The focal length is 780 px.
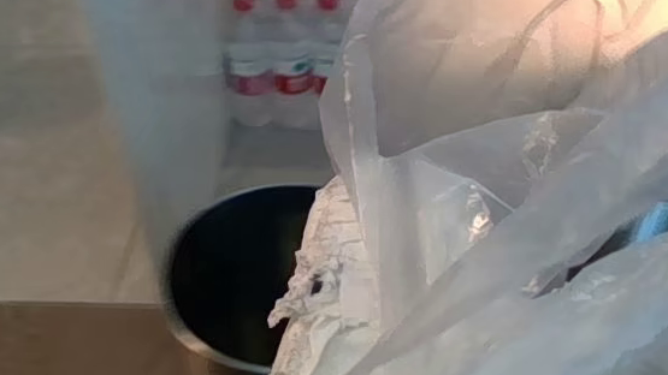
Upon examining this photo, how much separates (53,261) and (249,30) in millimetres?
421

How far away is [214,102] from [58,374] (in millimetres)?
417

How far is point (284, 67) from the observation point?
1.16m

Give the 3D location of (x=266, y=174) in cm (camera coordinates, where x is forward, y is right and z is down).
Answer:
(113.2, -9.8, -1.6)

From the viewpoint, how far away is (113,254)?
1.02 meters

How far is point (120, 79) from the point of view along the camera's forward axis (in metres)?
0.75

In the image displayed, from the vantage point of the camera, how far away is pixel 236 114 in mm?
1212

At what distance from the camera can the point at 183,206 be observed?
92.3 cm

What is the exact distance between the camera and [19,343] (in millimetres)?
912

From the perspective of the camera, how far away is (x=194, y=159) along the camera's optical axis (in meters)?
0.98

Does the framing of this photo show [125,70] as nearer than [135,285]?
Yes

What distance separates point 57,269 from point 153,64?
1.138 feet

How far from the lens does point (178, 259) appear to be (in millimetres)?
617

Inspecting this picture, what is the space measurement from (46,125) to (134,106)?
538mm

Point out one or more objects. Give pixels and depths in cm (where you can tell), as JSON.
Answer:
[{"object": "trash bag", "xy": [593, 196]}, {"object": "steel bin", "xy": [235, 280], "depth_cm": 69.1}, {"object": "pale worktop leg", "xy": [137, 40], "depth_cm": 75.9}]

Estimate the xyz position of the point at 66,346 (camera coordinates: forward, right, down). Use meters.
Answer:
(0.904, -0.314, 0.189)

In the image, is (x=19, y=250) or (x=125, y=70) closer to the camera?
(x=125, y=70)
